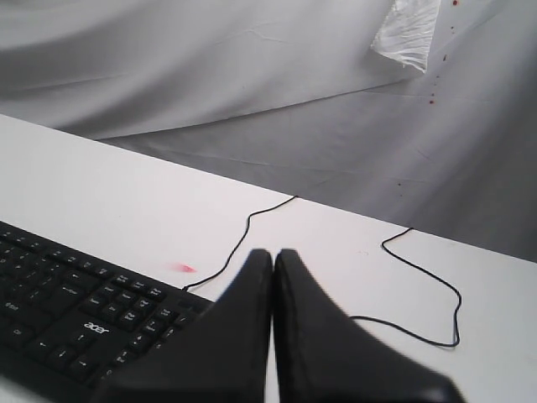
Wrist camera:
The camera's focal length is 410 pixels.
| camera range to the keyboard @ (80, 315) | 364 mm. |
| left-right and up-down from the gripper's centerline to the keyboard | Left 163 mm / down 160 mm. |
